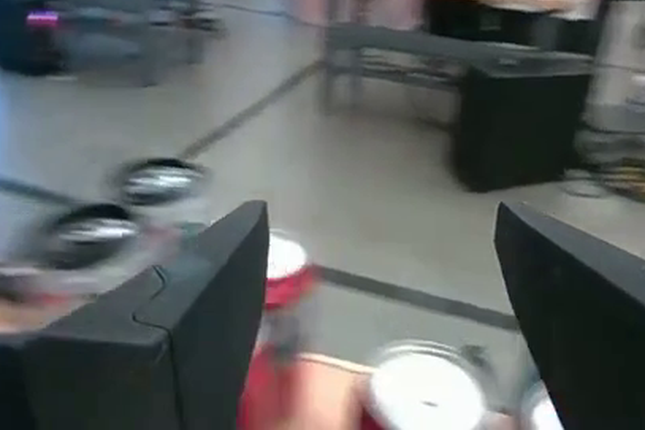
(1) Quick one: is the silver-topped can at pixel (162, 184) right or left of the gripper in the frame?
a. right b. left
Solution: b.
(2) Imagine someone sliding the silver can at pixel (425, 395) over to the silver-topped can at pixel (162, 184). Right or left, in the image?
a. left b. right
Solution: a.
(3) Ignoring horizontal offset, is the silver can at pixel (425, 395) down or up from the silver-topped can at pixel (162, 184) in the frame?
a. down b. up
Solution: a.
